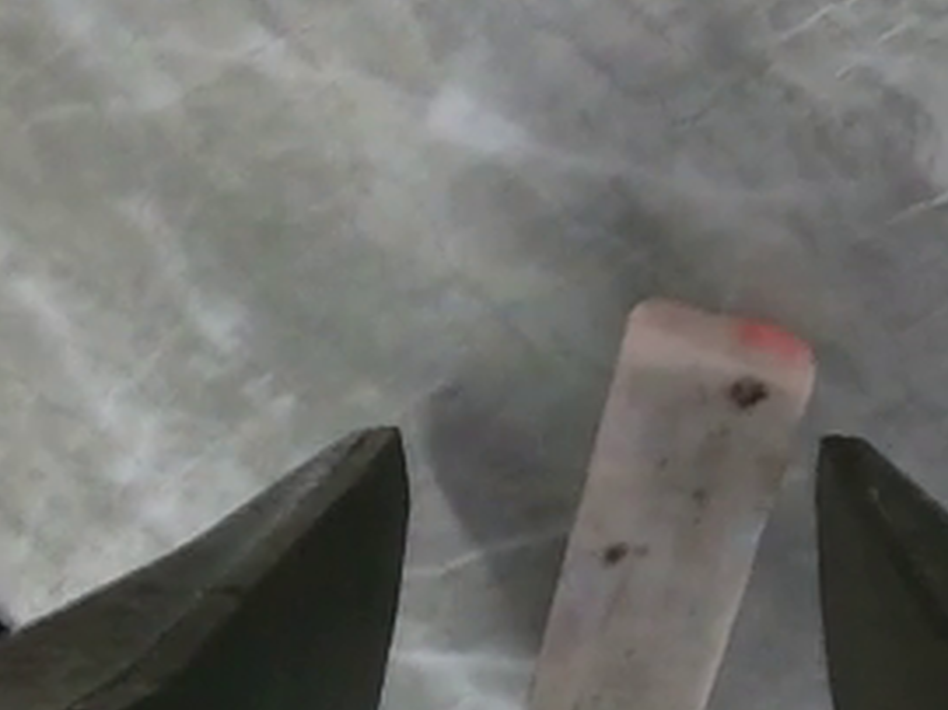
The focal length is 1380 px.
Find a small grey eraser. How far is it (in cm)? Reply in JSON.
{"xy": [676, 522], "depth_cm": 15.0}
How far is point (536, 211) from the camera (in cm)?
14.9
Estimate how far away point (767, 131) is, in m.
0.143
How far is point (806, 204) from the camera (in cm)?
14.5
